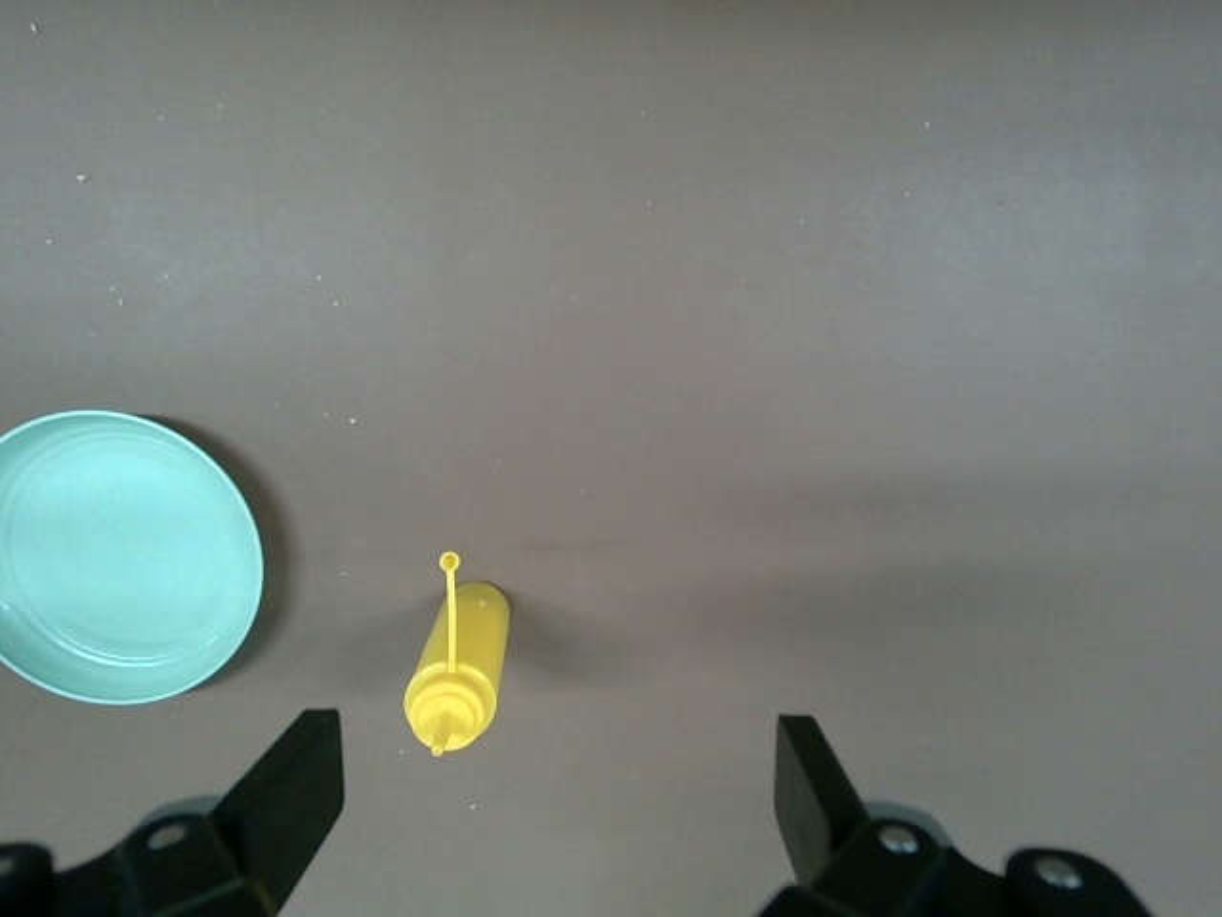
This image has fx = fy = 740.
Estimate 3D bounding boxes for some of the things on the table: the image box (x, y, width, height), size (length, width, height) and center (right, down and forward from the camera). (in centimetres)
- yellow squeeze bottle: [403, 552, 107, 205], [6.7, 4.5, 14.9], [-9.0, 10.3, 44.3] cm

